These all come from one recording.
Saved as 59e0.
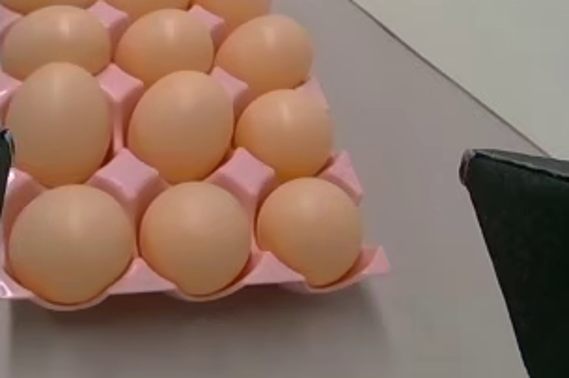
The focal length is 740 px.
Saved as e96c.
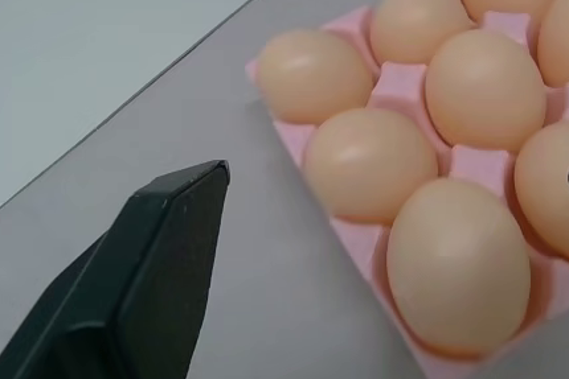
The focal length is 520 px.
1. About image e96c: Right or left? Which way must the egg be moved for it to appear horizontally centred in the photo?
Left
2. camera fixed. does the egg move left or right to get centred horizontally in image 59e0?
Right
